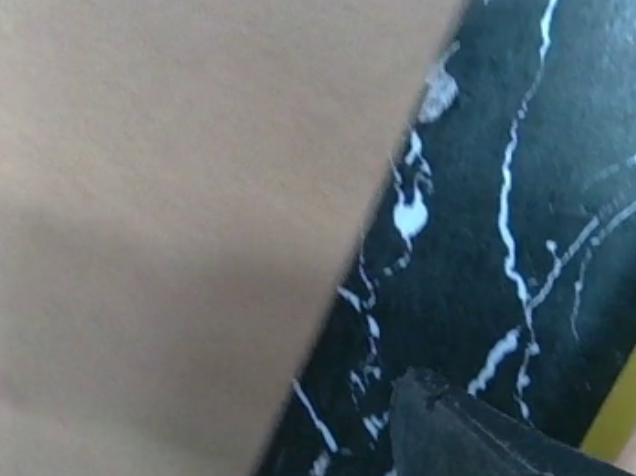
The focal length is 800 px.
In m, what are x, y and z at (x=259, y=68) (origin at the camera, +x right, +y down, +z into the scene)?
(-0.011, -0.030, 0.145)

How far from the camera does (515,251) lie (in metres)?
0.146

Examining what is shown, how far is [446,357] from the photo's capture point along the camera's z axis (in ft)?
0.499

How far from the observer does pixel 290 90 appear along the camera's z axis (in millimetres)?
145

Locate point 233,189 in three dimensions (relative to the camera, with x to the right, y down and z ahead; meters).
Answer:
(-0.016, -0.009, 0.151)

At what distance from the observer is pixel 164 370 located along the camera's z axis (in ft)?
0.530

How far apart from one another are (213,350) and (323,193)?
3.9 cm

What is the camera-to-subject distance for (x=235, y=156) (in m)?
0.150

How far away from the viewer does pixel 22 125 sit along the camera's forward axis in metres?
0.157

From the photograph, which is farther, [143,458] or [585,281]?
[143,458]

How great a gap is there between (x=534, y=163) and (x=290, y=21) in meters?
0.049

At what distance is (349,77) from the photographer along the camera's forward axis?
0.143 metres

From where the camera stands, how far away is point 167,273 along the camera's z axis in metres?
0.157

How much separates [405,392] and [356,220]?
32 mm

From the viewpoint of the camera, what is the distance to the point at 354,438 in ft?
0.522

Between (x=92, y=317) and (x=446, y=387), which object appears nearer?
(x=446, y=387)

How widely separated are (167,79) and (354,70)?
0.115ft

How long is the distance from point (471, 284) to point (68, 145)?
0.082m

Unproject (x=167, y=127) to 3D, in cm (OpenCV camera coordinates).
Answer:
(-2.9, -2.1, 15.1)

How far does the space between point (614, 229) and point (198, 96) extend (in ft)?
0.250

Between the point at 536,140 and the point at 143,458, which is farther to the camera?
the point at 143,458
